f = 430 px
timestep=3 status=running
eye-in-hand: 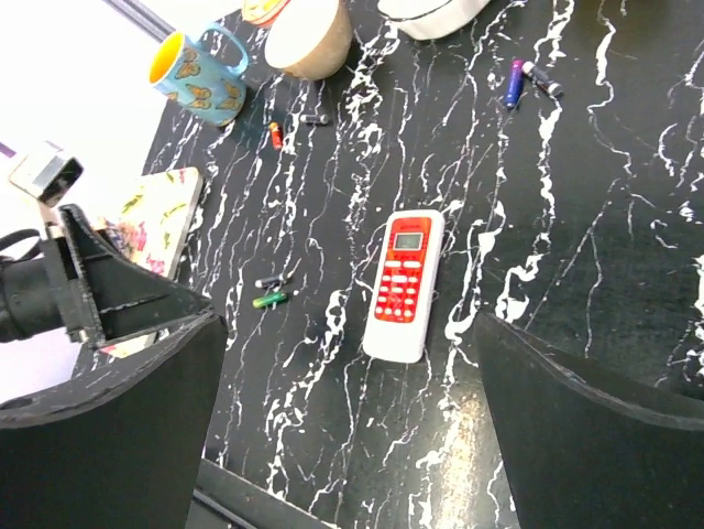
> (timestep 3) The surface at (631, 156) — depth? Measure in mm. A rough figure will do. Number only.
310
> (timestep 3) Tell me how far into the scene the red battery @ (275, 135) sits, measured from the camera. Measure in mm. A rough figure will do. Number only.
570
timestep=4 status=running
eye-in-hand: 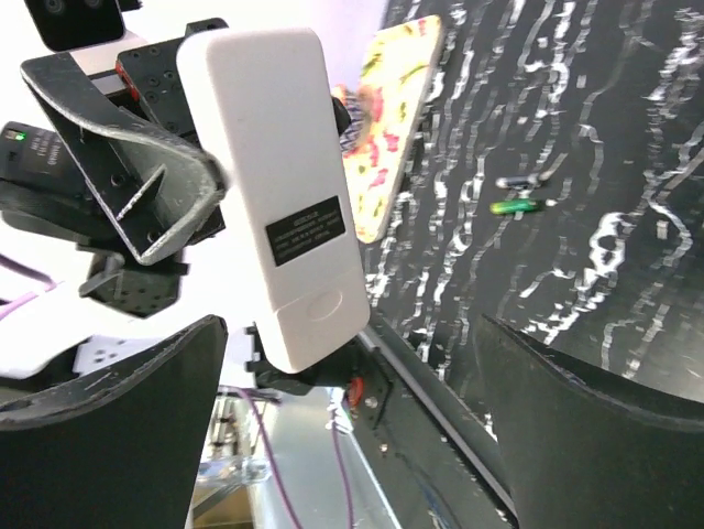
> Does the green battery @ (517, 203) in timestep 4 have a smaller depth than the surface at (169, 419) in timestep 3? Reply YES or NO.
NO
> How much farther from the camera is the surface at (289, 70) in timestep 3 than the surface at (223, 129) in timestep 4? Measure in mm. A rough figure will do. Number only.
378
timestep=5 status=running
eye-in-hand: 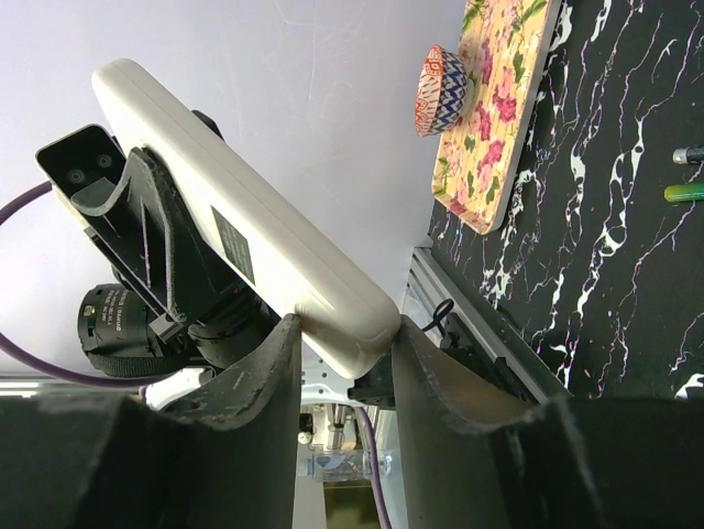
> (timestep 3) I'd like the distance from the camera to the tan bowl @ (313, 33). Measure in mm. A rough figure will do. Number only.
521
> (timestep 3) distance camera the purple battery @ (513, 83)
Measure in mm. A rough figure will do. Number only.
377
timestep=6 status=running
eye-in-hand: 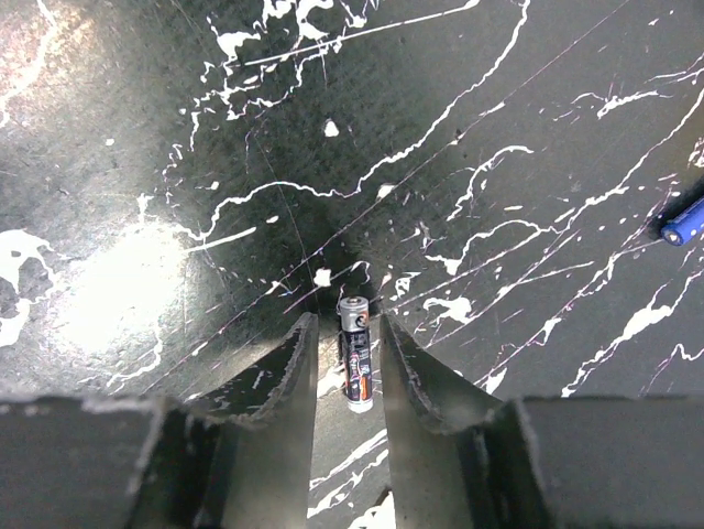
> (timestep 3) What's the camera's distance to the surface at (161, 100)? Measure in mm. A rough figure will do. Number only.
848
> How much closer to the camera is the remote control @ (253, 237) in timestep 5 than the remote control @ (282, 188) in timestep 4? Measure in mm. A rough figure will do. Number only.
31
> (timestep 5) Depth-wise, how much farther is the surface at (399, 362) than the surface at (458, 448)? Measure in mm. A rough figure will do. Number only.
71
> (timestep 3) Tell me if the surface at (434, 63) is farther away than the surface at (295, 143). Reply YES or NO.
NO
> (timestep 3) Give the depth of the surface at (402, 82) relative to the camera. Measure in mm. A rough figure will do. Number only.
470
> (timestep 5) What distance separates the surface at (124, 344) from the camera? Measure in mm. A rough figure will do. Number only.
278
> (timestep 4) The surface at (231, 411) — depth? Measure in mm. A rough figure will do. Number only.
1088
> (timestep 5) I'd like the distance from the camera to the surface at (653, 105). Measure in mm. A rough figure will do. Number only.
296
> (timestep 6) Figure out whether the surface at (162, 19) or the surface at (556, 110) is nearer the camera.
surface at (162, 19)
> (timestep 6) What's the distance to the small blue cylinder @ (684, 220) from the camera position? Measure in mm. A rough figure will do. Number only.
179
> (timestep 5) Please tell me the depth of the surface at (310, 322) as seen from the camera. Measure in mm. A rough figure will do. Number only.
136
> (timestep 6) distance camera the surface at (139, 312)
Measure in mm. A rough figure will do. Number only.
135
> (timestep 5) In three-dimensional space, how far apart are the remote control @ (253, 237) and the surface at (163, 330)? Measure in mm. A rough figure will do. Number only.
102
